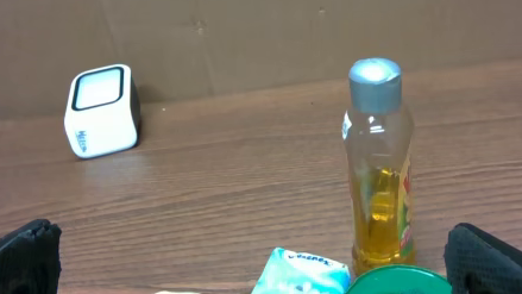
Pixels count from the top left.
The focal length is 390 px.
Prompt: The gripper needs to line up with the green-lidded jar at (398, 289); what side-to-side move does that take? Round it.
Response: 3 in right.

Prompt: you need to point at the green-lidded jar at (398, 289) - up or down in your camera picture?
Response: Shift down.

